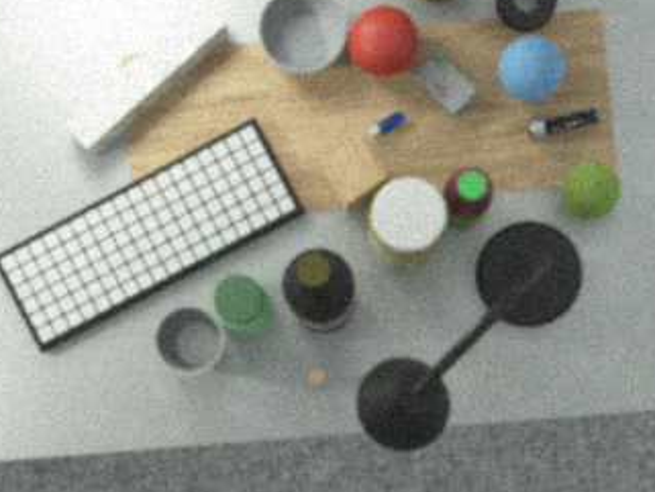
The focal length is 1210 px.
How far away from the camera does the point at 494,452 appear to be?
2310 mm

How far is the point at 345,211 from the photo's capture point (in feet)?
4.769

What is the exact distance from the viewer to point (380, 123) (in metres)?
1.464

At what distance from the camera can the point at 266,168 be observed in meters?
1.457

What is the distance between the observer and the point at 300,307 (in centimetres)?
124.7

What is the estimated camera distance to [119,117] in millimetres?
1451

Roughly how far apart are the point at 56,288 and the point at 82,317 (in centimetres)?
4.6

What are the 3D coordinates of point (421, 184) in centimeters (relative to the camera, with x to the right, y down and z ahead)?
(10.2, -6.5, 132.7)

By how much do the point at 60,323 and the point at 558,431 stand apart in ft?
3.910

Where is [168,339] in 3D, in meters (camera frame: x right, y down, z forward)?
(-0.186, 0.110, 1.415)

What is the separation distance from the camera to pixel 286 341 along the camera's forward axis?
144.5 cm

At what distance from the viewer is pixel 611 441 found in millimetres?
2307
